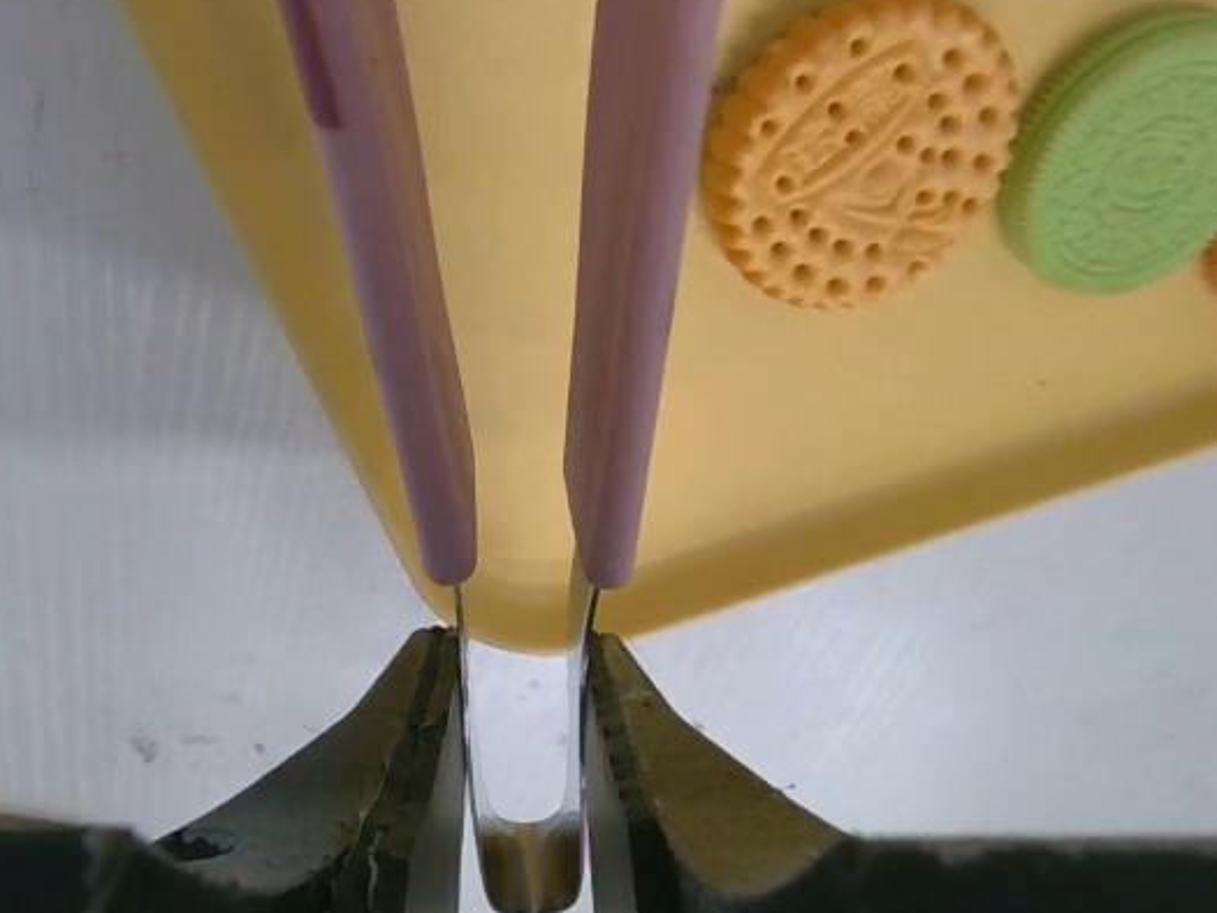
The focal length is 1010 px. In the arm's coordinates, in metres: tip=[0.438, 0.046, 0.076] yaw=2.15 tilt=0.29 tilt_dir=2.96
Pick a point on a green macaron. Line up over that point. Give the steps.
Green macaron: at (1150, 128)
Going straight down, the gripper lands at: (481, 470)
Error right in the picture: about 0.109 m
Error up in the picture: about 0.059 m
Picture right, in the arm's axes = (cos(yaw), sin(yaw)) = (cos(2.15), sin(2.15)) = (-0.547, 0.837)
Picture up, in the arm's axes = (-sin(yaw), cos(yaw)) = (-0.837, -0.547)
Move = error right * picture right + error up * picture up = 0.109 * (-0.547, 0.837) + 0.059 * (-0.837, -0.547) = (-0.109, 0.059) m
Target = tip + move = (0.438, 0.046) + (-0.109, 0.059) = (0.329, 0.105) m
Length of the move = sqrt((-0.109)^2 + 0.059^2) = 0.124 m
Lined up before the move (within 0.02 m)? 0.124 >= 0.02, so no
